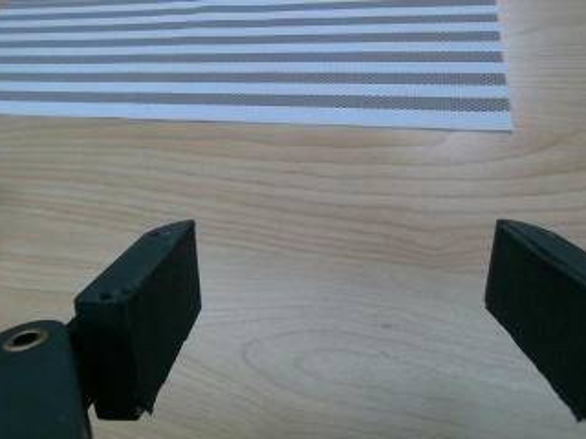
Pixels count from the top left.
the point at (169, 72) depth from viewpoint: 27.6 cm
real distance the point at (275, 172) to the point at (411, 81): 10.0 cm
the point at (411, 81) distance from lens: 23.0 cm
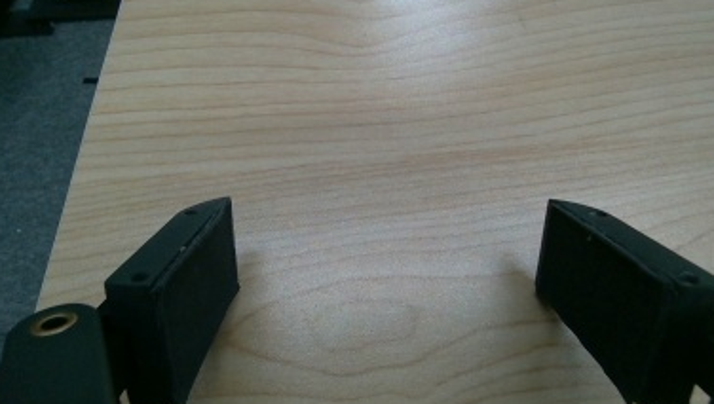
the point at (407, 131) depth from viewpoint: 12.5 cm
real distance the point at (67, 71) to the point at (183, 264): 125.0 cm
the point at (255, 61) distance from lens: 13.8 cm
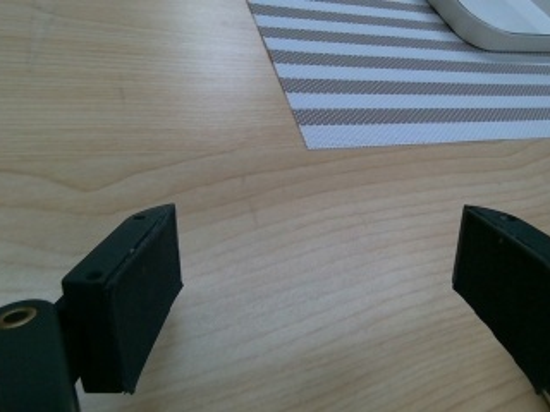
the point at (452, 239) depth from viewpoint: 16.0 cm
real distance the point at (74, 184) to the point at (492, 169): 19.7 cm
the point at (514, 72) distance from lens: 26.4 cm
